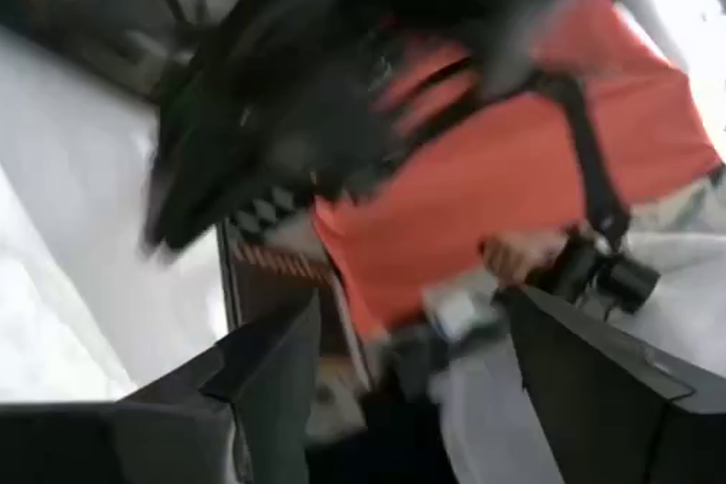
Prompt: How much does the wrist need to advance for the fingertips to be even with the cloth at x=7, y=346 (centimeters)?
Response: 18.3 cm

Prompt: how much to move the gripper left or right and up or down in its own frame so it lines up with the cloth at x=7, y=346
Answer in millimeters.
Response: 270 mm to the left, then 135 mm down

